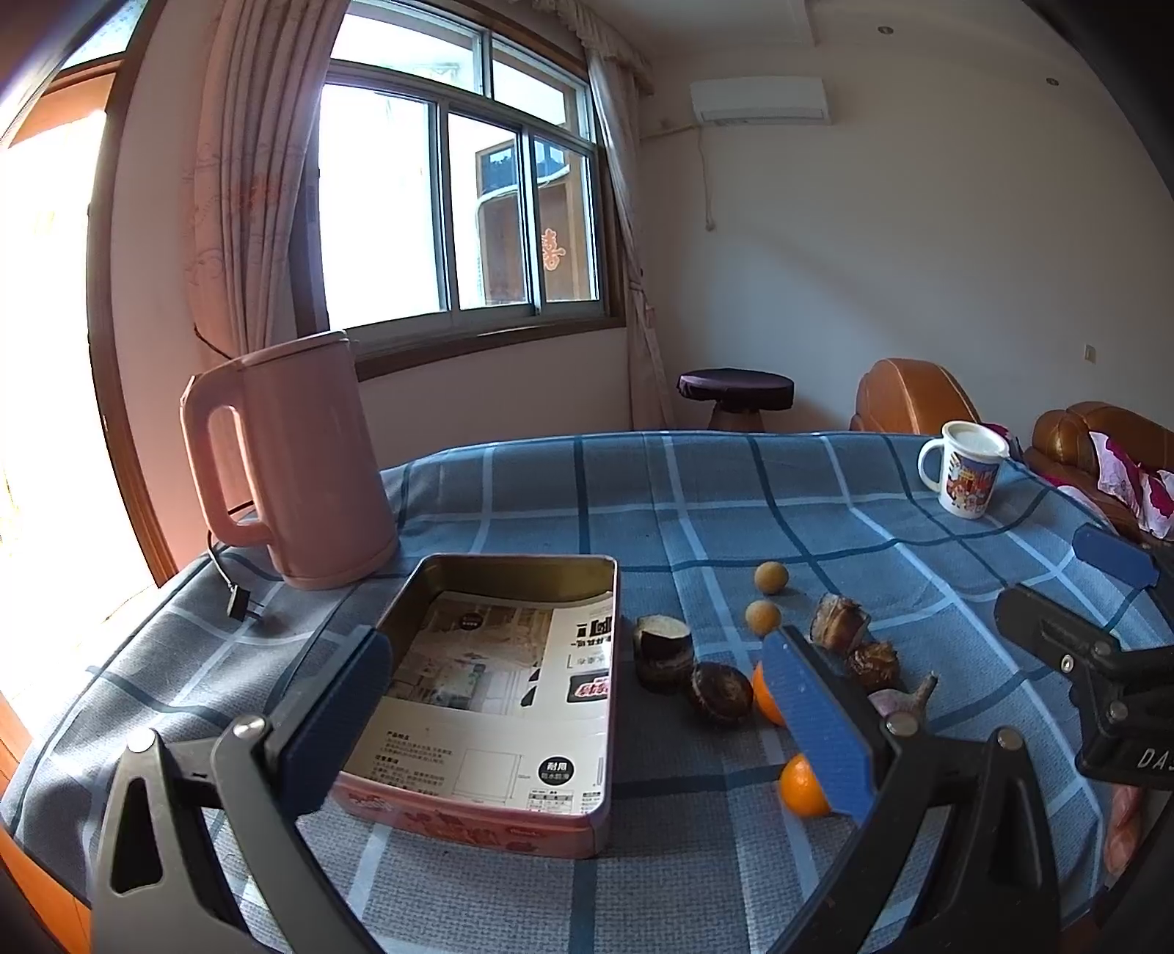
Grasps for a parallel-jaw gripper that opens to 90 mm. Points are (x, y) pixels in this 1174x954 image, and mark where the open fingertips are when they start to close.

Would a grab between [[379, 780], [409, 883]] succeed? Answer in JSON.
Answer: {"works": false, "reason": "off_balance"}

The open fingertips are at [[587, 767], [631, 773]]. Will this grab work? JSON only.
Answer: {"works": true}

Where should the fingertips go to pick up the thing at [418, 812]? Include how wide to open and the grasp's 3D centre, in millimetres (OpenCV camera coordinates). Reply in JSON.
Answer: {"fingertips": [[519, 805], [571, 878]], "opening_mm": 46, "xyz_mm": [-14, 149, 156]}

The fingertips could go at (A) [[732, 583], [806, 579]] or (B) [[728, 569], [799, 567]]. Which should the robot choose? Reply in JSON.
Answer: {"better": "A", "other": "misses"}

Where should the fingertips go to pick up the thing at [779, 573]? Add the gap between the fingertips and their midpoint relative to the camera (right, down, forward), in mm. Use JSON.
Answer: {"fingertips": [[737, 588], [803, 580]], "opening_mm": 60, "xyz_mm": [160, 66, 334]}

